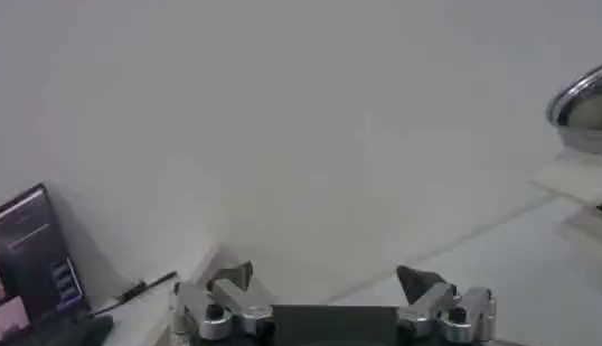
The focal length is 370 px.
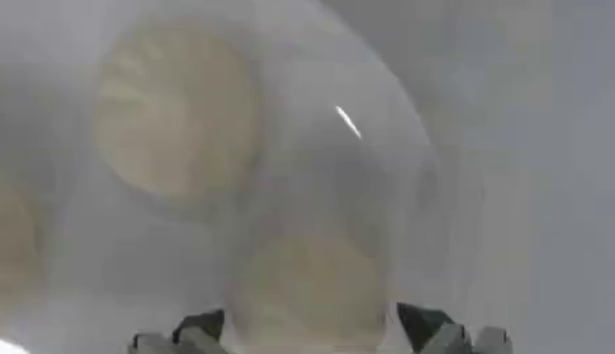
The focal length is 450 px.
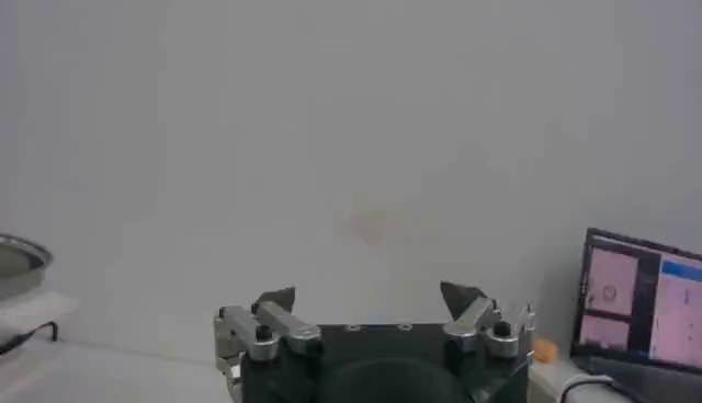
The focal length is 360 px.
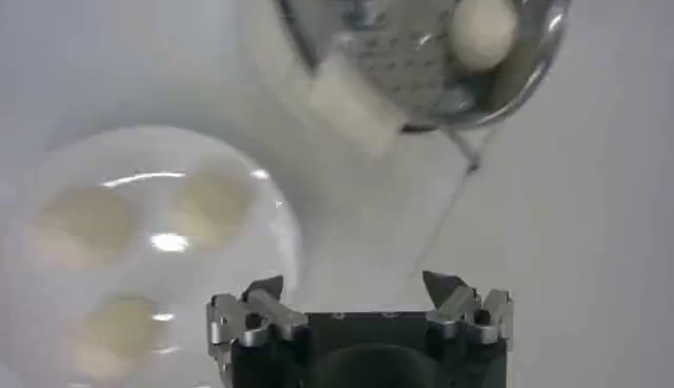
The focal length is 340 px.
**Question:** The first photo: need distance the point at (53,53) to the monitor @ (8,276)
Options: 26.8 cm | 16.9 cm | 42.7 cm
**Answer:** 42.7 cm

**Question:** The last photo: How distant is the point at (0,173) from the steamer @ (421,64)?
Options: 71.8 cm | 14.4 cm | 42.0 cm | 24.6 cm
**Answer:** 42.0 cm

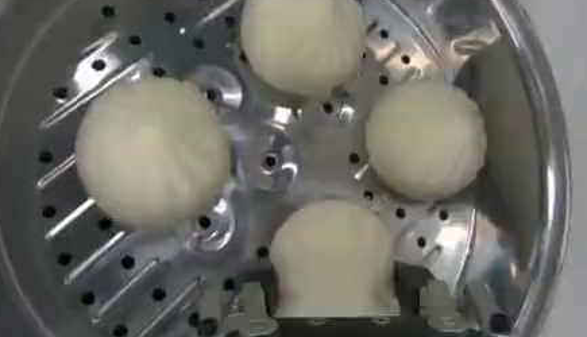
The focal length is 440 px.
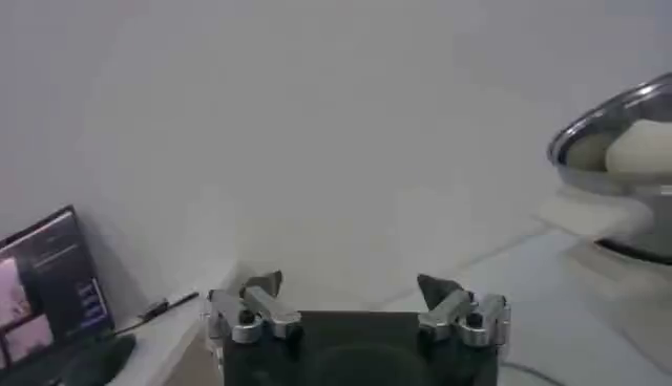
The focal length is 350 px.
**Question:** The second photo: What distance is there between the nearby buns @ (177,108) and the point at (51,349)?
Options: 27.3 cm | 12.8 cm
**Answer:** 12.8 cm

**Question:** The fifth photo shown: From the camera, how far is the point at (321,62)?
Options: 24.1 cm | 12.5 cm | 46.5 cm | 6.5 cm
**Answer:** 24.1 cm

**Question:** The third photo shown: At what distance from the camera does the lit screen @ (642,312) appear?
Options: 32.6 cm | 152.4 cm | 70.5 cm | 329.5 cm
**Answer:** 70.5 cm

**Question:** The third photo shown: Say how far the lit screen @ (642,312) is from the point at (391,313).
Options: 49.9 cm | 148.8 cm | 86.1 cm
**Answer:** 49.9 cm

